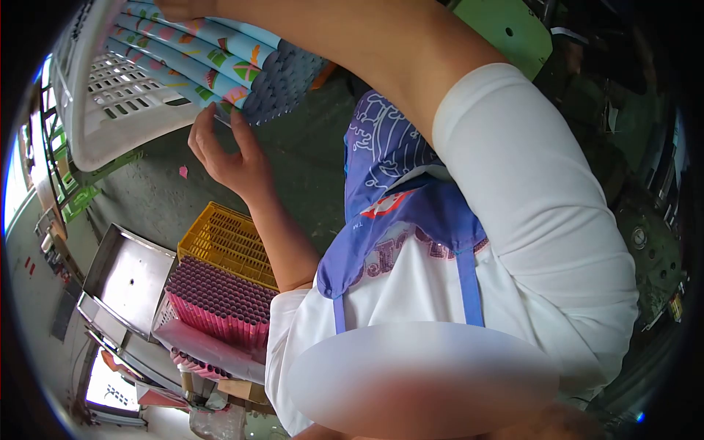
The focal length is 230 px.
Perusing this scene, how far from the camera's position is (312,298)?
0.245 meters

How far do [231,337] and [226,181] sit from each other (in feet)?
3.785

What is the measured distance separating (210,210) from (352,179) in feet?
3.773

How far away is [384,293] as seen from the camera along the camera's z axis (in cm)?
18.7

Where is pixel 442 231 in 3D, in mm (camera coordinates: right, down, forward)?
(74, 7, 176)

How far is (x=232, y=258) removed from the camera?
103.9cm

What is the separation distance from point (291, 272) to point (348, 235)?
0.159 m

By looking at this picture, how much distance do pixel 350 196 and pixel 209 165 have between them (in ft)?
0.925

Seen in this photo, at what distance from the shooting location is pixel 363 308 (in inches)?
8.09

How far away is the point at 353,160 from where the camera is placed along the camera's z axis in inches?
16.57

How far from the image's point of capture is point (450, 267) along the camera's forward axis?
16.9 centimetres

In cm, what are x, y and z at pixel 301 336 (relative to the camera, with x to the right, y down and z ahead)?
(-5.7, 12.6, 22.5)

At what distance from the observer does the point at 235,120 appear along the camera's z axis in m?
0.224

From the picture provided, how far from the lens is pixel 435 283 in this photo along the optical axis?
0.163m

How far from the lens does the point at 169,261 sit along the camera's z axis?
1.690 m

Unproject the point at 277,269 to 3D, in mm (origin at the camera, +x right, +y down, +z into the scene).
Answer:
(-128, 79, 369)
